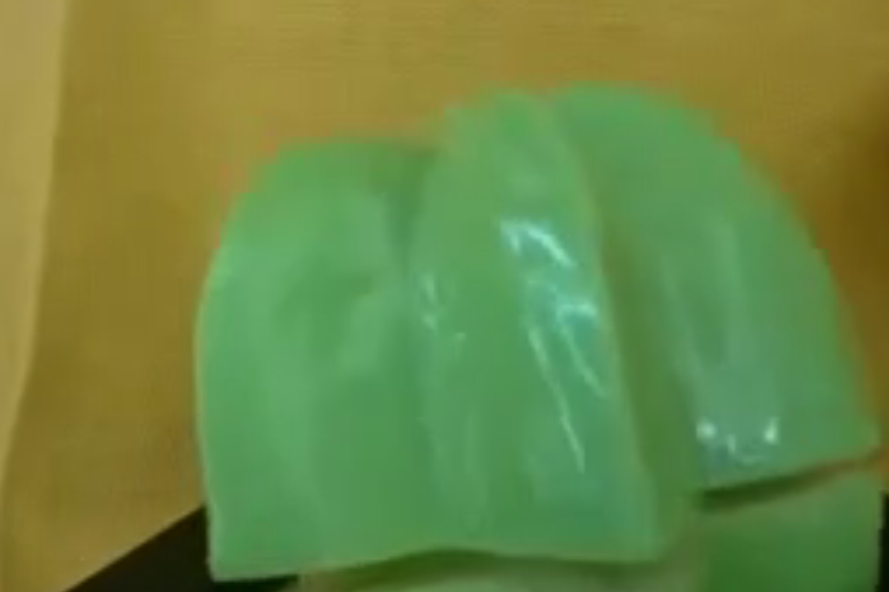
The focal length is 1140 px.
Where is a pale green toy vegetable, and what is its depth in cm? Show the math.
Position in the image: (530, 495)
Endpoints: (208, 518), (880, 518)
Apparent span = 880 - 208 = 672 px
Actual span: about 4.8 cm
Depth = focal length * actual span / apparent span = 1140 * 4.8 / 672 = 8.1 cm
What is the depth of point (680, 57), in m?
0.107
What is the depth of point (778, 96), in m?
0.105
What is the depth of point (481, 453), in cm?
7.5
